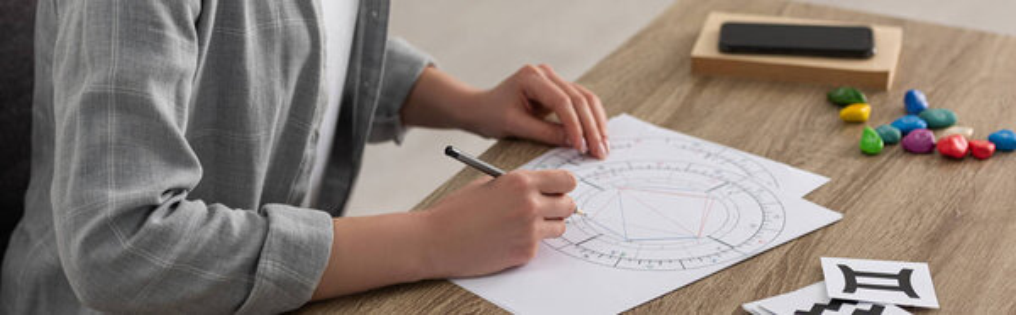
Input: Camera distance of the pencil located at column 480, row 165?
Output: About 64.0in.
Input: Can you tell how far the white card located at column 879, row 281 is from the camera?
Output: It's roughly 58.8in from the lens.
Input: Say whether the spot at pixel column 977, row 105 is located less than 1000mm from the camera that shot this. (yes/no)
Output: No
